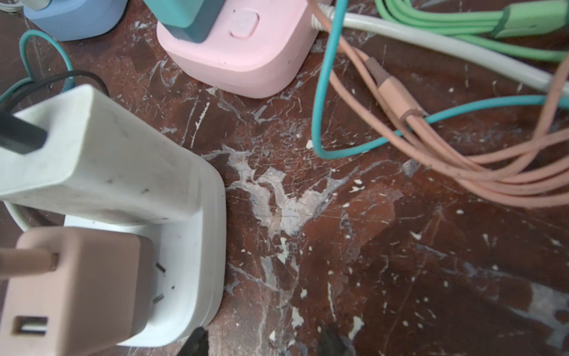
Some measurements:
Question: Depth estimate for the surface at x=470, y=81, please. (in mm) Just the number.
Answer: 141

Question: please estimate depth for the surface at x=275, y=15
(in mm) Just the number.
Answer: 144

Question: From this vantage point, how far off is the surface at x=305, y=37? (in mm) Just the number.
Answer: 152

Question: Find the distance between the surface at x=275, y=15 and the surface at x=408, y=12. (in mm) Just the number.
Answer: 70

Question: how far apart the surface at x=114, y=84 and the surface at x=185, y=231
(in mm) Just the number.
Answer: 160

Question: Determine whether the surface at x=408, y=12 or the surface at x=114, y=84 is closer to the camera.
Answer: surface at x=408, y=12

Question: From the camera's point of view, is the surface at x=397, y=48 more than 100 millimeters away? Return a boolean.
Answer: true

